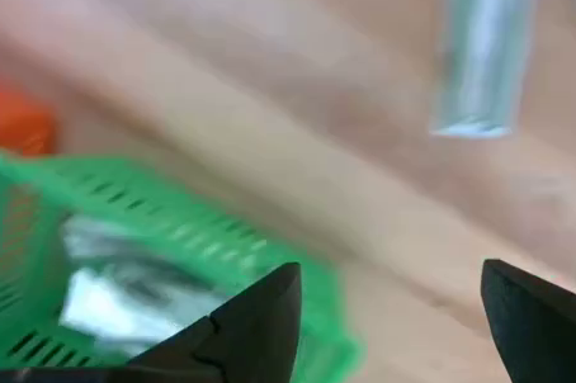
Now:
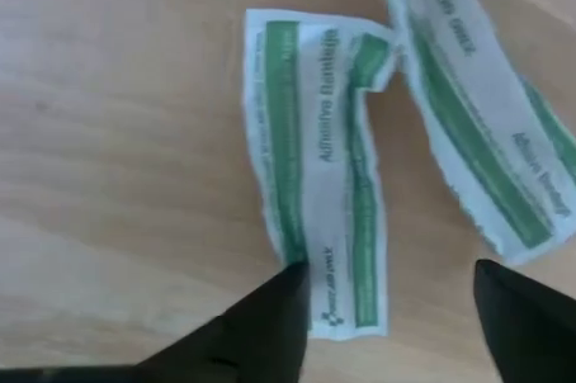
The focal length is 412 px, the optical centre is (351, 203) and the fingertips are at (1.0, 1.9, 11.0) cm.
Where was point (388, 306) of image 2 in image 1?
[522, 97]
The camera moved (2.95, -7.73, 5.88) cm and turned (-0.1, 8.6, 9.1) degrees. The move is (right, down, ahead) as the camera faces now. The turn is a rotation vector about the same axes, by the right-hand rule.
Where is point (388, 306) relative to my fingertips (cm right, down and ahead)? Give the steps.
Match in image 1: (522, 97)
Lens distortion: small
With the camera's turn undone = (522, 97) rotated by (0.1, -8.6, -9.1) degrees = (436, 81)
Parallax in y = 81 - 306 = -225 px
Pixels from centre = 81 - 203 = -122 px
Depth = (focal length * move down - pixels from centre * move ahead) / parallax = (412 * (-7.73) - (-122) * 5.88) / (-225) = (-3184.76 - (-717.36)) / (-225) = -2467.4 / (-225) = 11.0 cm
Right of the camera = (x - centre x) * depth / focal length = (388 - 351) * 11.0 / 412 = 1.0 cm
Down from the camera = (y - centre y) * depth / focal length = (306 - 203) * 11.0 / 412 = 2.8 cm
Offset = (right, down, depth) - fingertips = (1.0, 2.8, 11.0) - (1.0, 1.9, 11.0) = (0.0, 0.9, 0.0) cm
Is that point where the fingertips would close? yes
